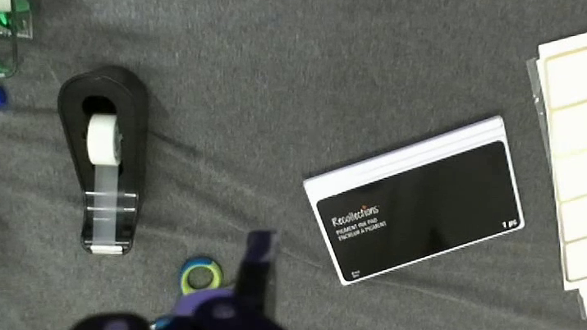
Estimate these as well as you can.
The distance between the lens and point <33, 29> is 520mm.
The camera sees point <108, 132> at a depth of 497mm.
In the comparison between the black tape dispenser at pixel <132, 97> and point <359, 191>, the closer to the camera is the black tape dispenser at pixel <132, 97>.
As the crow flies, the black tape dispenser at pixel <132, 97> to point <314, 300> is 287mm.
